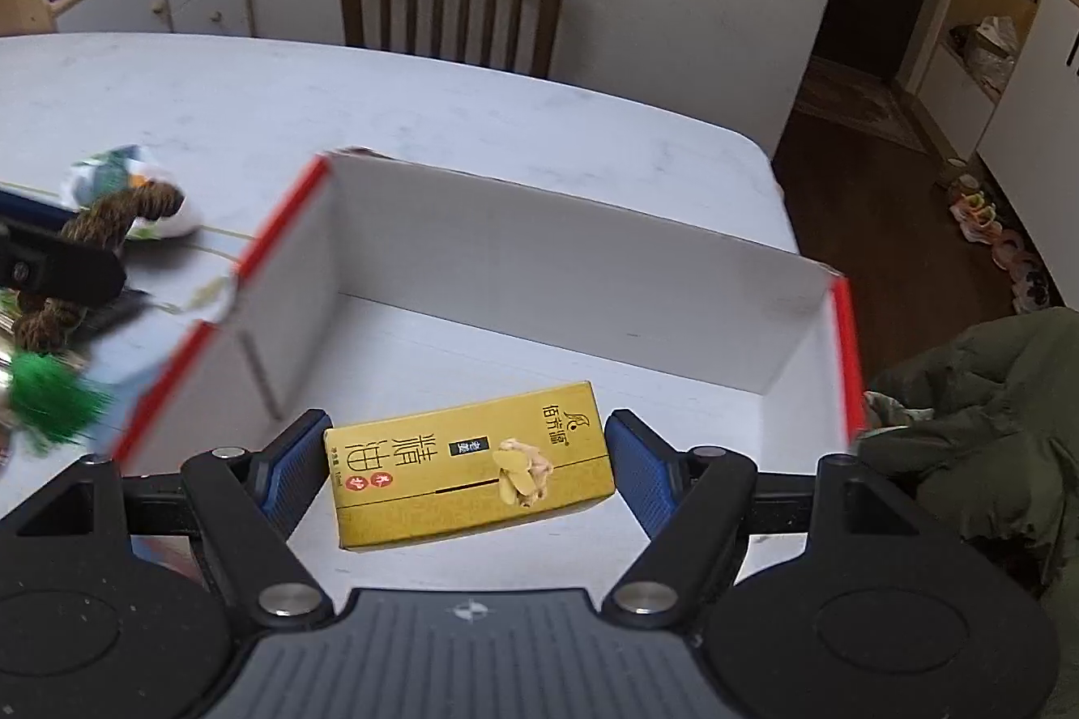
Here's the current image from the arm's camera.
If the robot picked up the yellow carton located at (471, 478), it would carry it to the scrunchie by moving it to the left in the frame.
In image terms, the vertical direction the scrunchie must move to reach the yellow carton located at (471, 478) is down.
